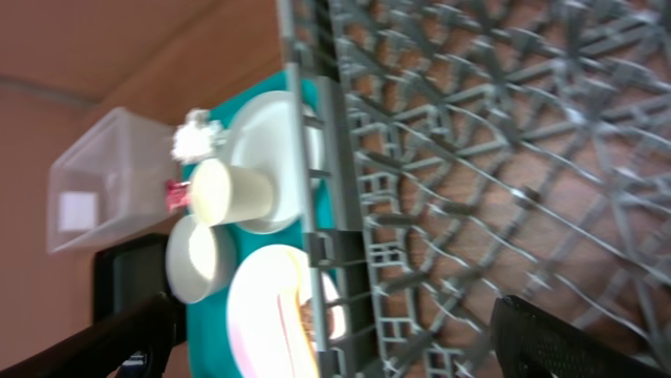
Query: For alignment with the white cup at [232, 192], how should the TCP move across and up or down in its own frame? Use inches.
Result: Left by 4.4 in / down by 3.5 in
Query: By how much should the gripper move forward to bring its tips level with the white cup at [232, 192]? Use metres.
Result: 0.263 m
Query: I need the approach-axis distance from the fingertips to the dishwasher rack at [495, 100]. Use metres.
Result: 0.227 m
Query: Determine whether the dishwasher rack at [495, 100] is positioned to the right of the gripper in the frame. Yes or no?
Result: Yes
